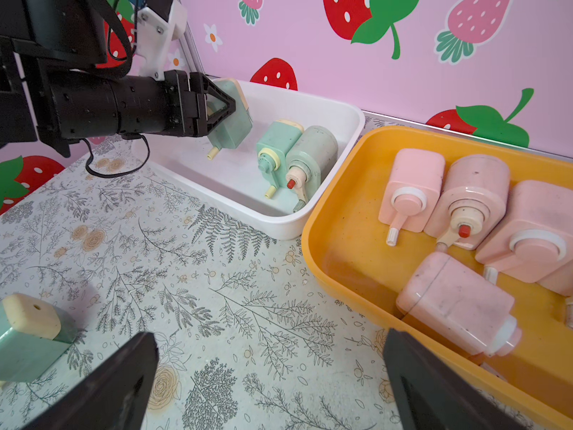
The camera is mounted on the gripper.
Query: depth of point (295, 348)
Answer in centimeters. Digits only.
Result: 27
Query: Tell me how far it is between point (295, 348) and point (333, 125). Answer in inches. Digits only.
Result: 13
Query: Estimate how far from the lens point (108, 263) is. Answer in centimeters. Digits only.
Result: 35
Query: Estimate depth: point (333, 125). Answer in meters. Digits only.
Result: 0.42
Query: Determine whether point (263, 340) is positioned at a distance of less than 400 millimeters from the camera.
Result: yes
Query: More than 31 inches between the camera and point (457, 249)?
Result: no
